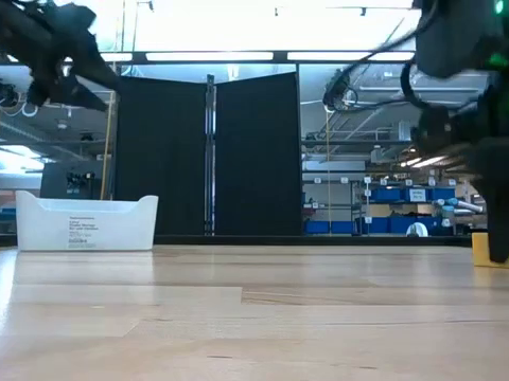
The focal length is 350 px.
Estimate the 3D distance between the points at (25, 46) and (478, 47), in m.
0.473
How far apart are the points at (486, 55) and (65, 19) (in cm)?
41.1
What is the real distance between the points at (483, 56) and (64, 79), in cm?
50.7
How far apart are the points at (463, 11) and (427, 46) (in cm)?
3.2
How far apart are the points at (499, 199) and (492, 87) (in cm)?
9.5
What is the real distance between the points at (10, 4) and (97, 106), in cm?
15.5
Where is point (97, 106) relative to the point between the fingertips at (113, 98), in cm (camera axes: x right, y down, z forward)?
-3.1, 0.7, 1.5
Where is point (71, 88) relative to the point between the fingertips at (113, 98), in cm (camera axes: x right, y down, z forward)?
-6.3, -1.6, 0.1
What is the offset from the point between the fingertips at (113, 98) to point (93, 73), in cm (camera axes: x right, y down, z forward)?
-0.2, -1.5, -6.5
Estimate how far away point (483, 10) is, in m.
0.232
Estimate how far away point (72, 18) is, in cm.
39.2
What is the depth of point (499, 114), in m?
0.289
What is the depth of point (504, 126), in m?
0.286
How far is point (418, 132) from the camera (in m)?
0.309
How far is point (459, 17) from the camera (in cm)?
24.6
